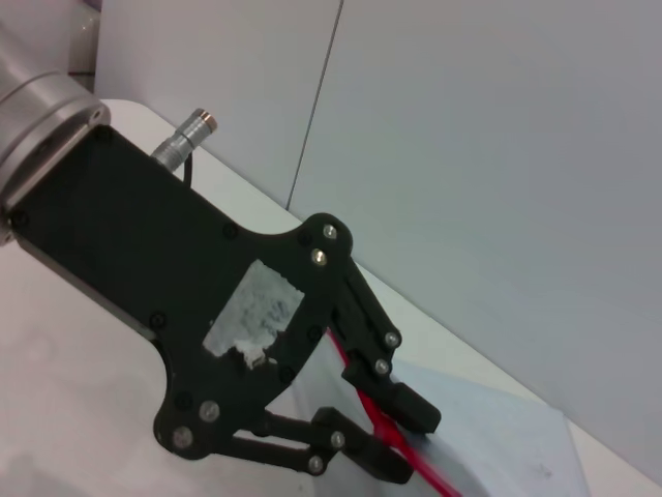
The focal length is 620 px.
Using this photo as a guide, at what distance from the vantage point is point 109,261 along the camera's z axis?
0.580 ft

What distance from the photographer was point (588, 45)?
405 mm

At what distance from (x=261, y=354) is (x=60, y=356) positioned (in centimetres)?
23.6

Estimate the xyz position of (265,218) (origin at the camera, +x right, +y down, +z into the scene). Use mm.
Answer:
(-70, -30, 603)

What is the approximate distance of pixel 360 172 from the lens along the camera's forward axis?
55.9 cm

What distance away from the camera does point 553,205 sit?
439mm

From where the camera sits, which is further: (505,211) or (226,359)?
(505,211)

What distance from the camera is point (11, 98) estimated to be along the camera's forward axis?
17.3 centimetres

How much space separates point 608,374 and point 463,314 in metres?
0.117

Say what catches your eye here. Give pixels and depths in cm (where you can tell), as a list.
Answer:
- bag (507, 446): 41.4 cm
- zipper (414, 466)

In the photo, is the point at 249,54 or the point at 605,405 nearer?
the point at 605,405

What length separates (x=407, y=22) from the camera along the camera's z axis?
49.7 centimetres

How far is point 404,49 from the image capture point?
1.651 feet

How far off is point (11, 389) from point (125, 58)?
22.32 inches

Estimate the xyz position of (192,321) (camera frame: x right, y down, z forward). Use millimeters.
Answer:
(-41, 20, 179)

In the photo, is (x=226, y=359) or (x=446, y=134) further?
(x=446, y=134)

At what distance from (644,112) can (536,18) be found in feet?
0.319

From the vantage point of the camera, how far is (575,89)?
16.34 inches
